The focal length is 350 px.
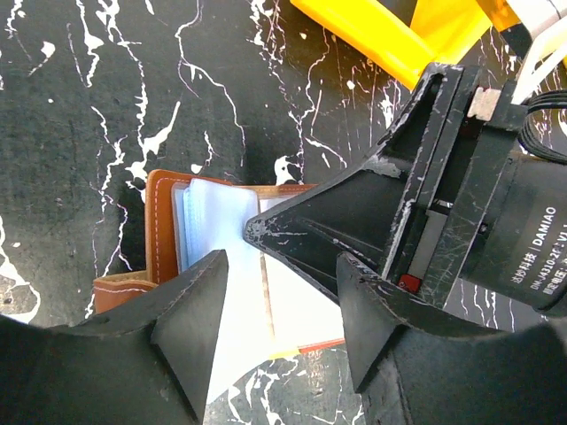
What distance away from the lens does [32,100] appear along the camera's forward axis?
0.163 metres

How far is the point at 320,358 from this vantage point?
0.736 ft

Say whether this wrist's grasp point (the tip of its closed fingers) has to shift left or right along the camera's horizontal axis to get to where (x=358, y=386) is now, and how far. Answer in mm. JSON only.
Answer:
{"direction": "right", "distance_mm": 25}

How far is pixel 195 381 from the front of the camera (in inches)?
4.03

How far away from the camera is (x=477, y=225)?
0.114 meters

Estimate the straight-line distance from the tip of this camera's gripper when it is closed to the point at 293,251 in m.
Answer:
0.020

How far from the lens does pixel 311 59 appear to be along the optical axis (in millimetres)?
243

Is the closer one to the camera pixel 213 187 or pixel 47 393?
pixel 47 393

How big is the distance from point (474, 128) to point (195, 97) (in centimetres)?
14.9

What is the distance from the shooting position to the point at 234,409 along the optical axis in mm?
195

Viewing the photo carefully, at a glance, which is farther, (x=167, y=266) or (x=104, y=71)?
(x=104, y=71)

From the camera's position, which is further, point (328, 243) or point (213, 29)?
point (213, 29)

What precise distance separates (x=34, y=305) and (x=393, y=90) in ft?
0.907

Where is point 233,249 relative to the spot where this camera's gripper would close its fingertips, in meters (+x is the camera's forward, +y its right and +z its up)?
(0.027, -0.024, 0.002)

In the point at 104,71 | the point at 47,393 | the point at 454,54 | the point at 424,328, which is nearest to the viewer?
the point at 47,393

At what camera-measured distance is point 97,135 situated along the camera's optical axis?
0.175m

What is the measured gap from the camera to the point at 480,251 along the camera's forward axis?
0.413 feet

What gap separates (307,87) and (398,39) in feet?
0.217

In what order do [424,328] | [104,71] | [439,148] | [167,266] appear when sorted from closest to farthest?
[424,328] → [439,148] → [167,266] → [104,71]

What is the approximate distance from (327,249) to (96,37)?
162 mm

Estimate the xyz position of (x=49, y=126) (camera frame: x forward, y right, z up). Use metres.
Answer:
(0.165, -0.114, 0.043)

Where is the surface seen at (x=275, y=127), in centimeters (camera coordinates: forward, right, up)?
(22.4, -0.6, 5.8)

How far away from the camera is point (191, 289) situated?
0.099 metres

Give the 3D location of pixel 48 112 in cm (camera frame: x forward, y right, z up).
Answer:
(16.6, -11.5, 5.0)

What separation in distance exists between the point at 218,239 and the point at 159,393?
0.094 metres

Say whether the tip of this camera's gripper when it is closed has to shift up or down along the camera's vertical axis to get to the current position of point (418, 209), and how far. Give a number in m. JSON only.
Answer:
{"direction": "up", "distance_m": 0.022}

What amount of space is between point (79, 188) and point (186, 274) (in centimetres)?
9.5
